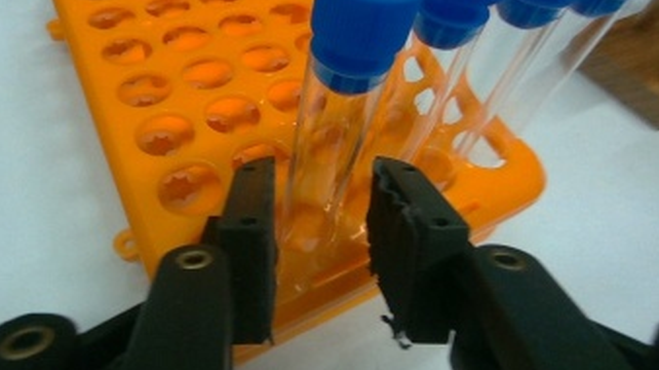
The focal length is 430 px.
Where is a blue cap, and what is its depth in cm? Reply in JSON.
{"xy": [363, 39], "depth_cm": 5.9}
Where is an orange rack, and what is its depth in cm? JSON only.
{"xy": [182, 28], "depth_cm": 16.8}
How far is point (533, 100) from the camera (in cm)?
11.9
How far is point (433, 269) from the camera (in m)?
0.074
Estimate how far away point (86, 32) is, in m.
0.160
